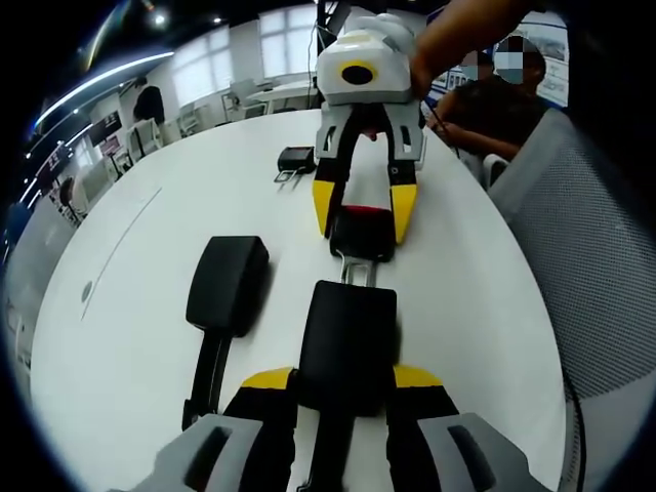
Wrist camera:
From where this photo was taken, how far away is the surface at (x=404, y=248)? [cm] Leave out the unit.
17.8
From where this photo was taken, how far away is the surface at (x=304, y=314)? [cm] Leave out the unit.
14.5
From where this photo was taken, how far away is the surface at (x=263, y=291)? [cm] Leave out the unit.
15.8
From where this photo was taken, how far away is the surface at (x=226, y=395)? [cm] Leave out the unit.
10.8
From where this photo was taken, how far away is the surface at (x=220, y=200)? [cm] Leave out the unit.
24.3
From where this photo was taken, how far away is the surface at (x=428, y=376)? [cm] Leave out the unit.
8.4
